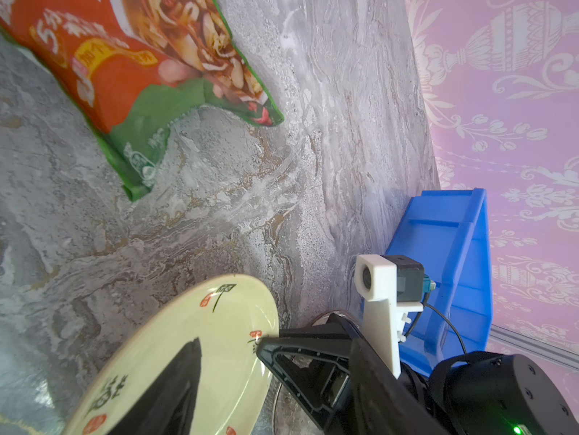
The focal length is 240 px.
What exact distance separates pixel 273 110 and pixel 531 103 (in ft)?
1.526

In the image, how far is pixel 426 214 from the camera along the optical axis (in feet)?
1.287

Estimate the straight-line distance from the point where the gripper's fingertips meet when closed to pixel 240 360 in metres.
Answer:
0.119

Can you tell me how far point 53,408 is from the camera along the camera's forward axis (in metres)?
0.126

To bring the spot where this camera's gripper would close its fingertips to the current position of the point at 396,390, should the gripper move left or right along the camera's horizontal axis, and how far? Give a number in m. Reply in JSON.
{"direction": "right", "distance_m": 0.036}

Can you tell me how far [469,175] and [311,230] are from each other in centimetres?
46.0

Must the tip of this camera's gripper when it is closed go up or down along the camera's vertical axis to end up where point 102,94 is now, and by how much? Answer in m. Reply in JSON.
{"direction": "up", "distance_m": 0.089}

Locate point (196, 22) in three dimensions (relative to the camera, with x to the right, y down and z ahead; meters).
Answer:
(-0.051, -0.100, 0.129)

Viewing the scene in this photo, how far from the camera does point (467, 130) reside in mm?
474

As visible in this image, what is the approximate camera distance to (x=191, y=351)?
0.281 ft

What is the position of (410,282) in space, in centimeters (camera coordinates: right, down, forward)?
(9.8, 4.9, 20.6)

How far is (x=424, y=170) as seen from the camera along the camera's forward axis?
0.471m

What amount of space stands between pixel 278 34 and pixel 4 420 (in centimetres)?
28.7

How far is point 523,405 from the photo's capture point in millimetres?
174

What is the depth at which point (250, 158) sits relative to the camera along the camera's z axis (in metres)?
0.198

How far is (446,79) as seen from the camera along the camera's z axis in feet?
1.422

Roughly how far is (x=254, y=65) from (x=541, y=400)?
1.013 feet

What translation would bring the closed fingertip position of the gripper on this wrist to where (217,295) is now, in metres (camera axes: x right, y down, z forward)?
(-0.040, -0.003, 0.058)

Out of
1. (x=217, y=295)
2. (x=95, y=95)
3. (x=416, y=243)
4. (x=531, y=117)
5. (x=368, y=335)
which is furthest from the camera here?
(x=531, y=117)

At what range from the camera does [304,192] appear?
247 millimetres

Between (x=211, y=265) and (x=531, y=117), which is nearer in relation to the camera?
(x=211, y=265)

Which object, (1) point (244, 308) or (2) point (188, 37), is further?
(1) point (244, 308)

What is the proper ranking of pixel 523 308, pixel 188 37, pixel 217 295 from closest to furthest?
pixel 188 37, pixel 217 295, pixel 523 308

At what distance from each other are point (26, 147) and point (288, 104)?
0.179 m

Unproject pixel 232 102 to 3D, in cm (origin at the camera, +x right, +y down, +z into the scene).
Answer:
(-2.7, -4.9, 11.1)

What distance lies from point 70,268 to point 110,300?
27mm

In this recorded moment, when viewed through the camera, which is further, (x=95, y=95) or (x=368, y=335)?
(x=368, y=335)
